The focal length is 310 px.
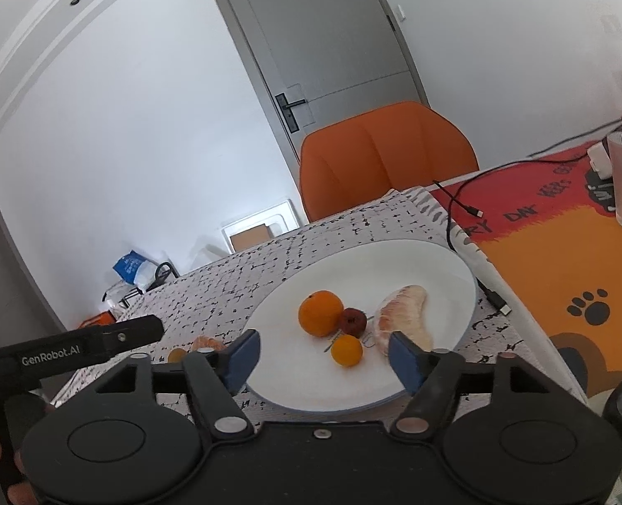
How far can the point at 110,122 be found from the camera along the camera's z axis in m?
1.593

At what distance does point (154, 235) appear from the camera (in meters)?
1.928

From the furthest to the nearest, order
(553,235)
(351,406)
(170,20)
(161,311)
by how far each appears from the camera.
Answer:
(170,20)
(161,311)
(553,235)
(351,406)

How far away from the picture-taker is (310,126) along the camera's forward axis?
5.342 ft

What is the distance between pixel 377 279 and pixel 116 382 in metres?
0.266

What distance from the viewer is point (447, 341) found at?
0.186 m

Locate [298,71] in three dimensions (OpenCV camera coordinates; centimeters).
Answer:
(-7.7, -100.2, 149.9)

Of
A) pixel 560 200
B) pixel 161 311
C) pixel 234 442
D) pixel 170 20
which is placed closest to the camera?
pixel 234 442

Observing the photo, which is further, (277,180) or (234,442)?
(277,180)

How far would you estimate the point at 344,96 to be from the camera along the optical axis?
61.15 inches

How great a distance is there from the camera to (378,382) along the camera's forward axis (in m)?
0.202

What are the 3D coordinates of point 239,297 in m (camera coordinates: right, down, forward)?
(-0.101, 0.063, 0.426)

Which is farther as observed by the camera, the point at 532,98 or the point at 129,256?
the point at 129,256

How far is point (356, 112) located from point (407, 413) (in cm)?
174.6

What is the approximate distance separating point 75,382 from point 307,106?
5.325 ft

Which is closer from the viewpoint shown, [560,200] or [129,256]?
[560,200]

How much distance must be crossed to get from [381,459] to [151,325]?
0.172 metres

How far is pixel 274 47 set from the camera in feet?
4.720

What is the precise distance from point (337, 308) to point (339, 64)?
64.18 inches

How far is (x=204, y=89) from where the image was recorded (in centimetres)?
154.5

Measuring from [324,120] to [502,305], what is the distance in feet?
5.256

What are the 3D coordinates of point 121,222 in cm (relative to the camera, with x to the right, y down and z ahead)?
(-134.3, -22.3, 188.7)

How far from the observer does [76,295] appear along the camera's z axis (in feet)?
6.974
